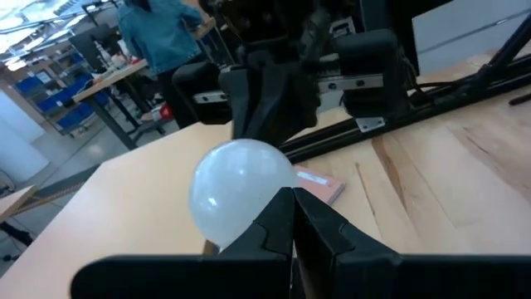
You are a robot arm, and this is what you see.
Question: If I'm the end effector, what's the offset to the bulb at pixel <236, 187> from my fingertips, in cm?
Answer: Left 2.4 centimeters, up 0.1 centimeters, forward 0.8 centimeters

